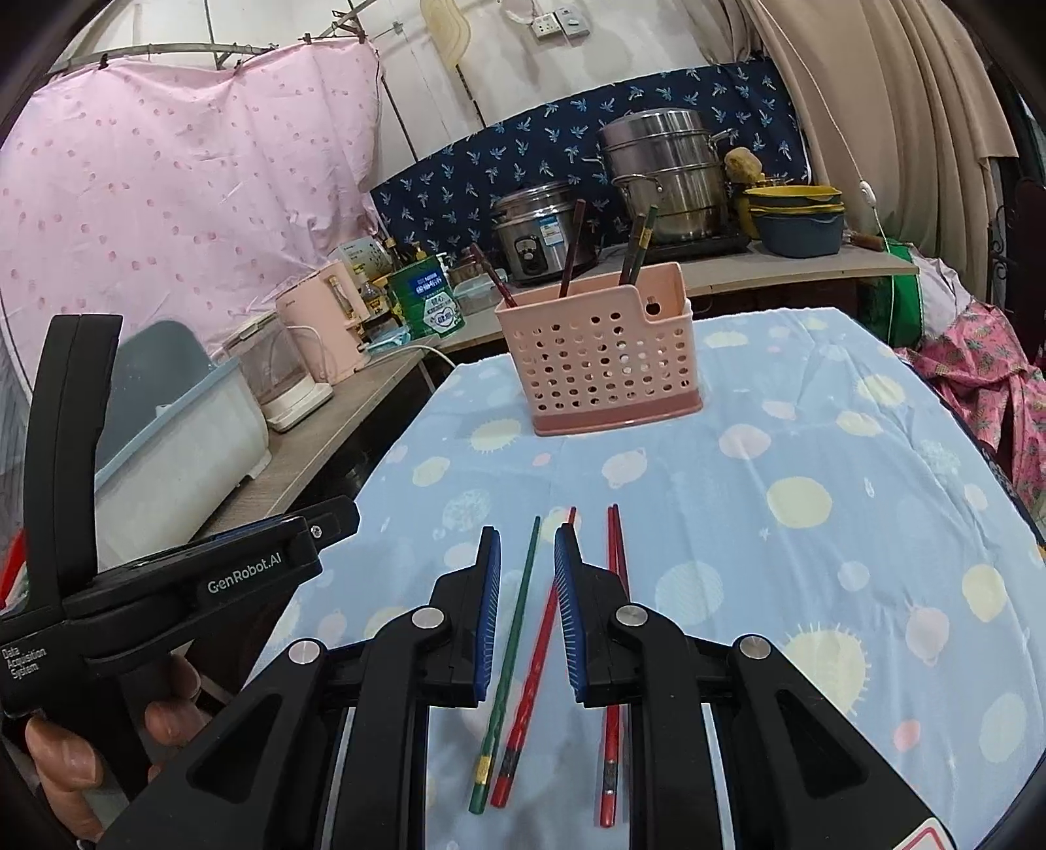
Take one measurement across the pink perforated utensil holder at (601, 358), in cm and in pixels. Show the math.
Physical span: about 17.7 cm
Edge pixels: (516, 369), (693, 335)
Span in pixels = sqrt((693 - 516)^2 + (369 - 335)^2) = 180 px
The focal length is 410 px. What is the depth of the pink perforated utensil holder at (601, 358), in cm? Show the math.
Distance = focal length * physical span / span in pixels = 410 * 17.7 / 180 = 40.3 cm
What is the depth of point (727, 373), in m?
0.422
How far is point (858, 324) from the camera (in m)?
0.417
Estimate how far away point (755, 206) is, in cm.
65.3
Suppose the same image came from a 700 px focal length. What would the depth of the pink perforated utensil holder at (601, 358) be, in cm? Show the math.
Distance = focal length * physical span / span in pixels = 700 * 17.7 / 180 = 68.8 cm
